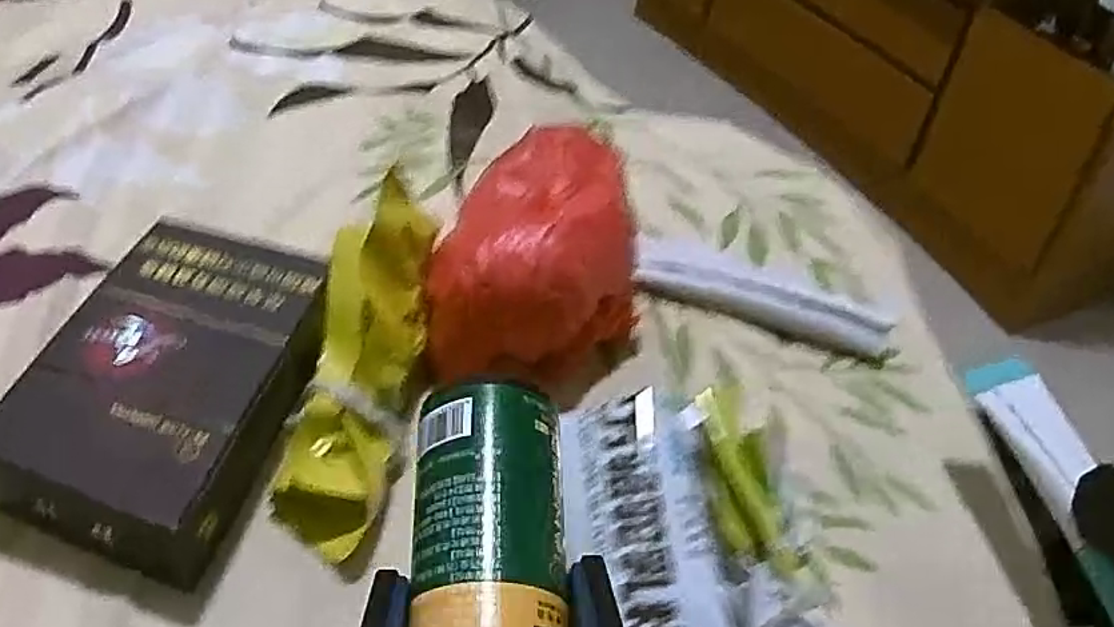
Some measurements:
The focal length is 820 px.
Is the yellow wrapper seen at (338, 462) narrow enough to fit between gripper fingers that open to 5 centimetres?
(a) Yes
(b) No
a
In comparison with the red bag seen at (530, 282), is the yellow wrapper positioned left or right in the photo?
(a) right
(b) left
b
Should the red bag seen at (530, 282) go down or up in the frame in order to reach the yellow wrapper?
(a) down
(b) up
a
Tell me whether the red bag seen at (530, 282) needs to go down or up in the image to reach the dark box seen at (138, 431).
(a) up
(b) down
b
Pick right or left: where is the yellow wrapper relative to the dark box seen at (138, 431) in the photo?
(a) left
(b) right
b
